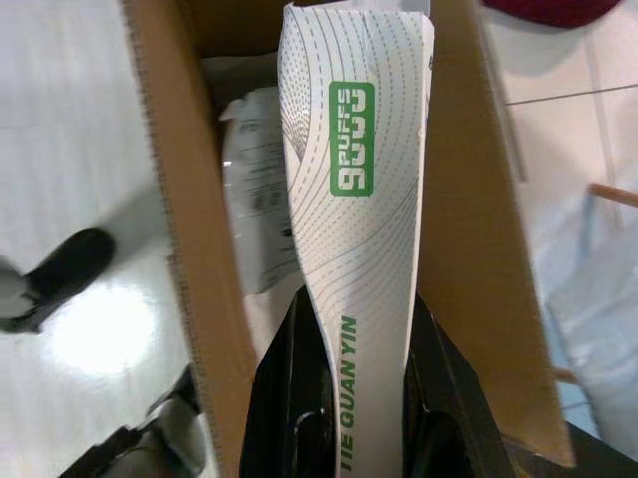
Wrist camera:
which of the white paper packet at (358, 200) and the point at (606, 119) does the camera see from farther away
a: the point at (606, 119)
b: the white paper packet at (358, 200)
a

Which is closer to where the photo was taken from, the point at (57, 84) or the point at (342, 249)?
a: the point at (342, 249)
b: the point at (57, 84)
a

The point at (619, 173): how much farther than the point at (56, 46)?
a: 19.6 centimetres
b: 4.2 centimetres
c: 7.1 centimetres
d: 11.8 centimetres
a

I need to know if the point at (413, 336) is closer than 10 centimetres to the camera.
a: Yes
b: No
a

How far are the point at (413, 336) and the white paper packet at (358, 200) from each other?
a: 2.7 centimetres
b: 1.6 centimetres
a

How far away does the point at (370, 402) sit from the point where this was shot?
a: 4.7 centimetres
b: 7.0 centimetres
b

